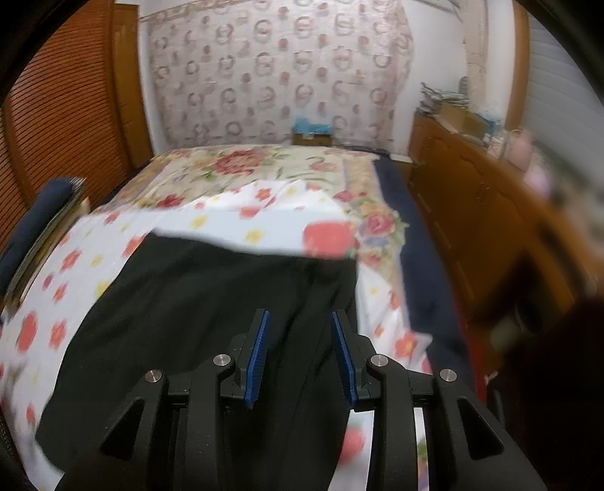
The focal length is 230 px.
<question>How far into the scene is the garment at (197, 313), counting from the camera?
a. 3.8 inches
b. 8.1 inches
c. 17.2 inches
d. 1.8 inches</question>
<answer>b</answer>
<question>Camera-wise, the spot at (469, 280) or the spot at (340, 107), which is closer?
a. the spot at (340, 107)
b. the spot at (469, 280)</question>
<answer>b</answer>
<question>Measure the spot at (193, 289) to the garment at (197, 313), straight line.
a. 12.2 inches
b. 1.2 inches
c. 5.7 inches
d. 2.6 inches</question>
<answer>b</answer>
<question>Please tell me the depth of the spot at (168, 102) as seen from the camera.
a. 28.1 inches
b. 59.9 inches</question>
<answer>b</answer>
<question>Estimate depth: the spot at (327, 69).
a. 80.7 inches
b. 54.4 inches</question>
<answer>b</answer>
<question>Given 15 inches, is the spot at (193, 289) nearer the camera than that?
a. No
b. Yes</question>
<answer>b</answer>
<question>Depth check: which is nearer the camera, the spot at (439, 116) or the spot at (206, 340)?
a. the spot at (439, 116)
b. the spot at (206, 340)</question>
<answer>b</answer>
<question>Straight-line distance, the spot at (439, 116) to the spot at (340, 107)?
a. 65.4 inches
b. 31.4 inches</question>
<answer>b</answer>
